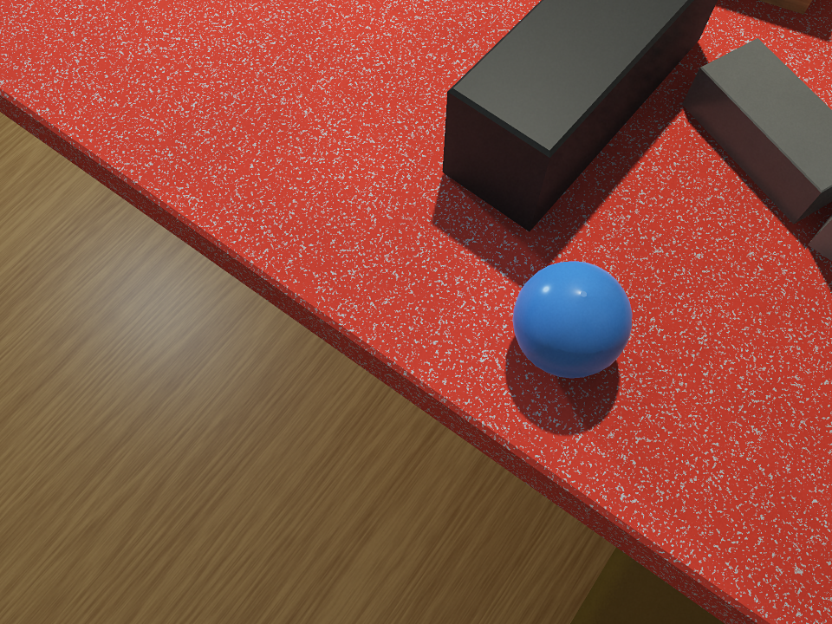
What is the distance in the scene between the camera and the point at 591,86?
0.28 meters

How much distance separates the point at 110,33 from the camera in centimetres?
36.2

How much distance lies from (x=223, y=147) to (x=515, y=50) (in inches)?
5.29

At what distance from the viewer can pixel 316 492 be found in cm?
118.9

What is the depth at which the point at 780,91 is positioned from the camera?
318 mm

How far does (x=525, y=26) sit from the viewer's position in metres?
0.29

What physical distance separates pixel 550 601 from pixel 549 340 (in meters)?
0.97

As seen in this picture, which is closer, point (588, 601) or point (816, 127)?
point (816, 127)

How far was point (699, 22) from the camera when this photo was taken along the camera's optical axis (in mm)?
336

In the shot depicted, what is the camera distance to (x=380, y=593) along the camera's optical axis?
1128 mm

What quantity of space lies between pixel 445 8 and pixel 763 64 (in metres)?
0.15

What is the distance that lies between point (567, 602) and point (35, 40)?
1.03 meters

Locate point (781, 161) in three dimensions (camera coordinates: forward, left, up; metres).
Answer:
(0.308, -0.149, 0.061)

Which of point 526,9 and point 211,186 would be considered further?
point 526,9

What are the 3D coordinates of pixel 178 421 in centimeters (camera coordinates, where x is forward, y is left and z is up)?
(123.6, 38.7, -17.9)

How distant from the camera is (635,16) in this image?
0.29 metres

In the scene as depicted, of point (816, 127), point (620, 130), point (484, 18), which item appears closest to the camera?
point (816, 127)

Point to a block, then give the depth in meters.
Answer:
(768, 126), 0.310 meters
